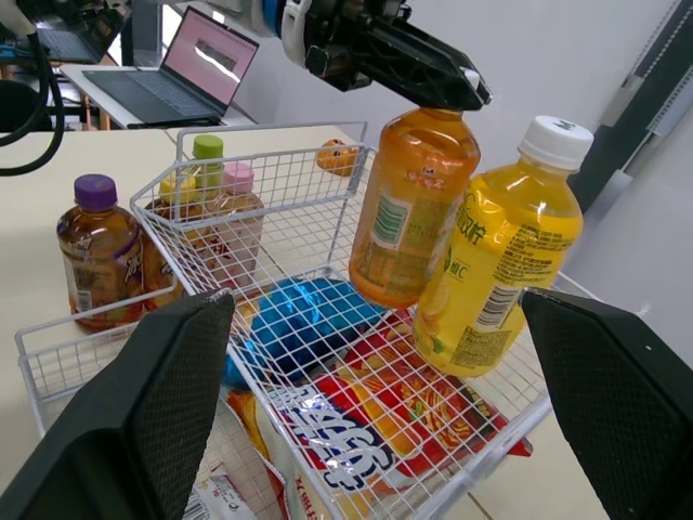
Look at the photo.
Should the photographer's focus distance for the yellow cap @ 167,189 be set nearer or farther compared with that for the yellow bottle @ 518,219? Farther.
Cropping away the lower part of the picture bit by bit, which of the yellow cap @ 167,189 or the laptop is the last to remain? The laptop.
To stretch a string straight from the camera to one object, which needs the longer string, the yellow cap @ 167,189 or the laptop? The laptop.
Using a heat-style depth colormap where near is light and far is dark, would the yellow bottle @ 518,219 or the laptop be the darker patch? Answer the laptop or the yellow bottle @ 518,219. The laptop.
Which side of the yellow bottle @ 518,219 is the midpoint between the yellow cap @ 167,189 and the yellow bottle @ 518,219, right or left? Left.
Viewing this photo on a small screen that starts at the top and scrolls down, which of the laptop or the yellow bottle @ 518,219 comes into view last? The yellow bottle.
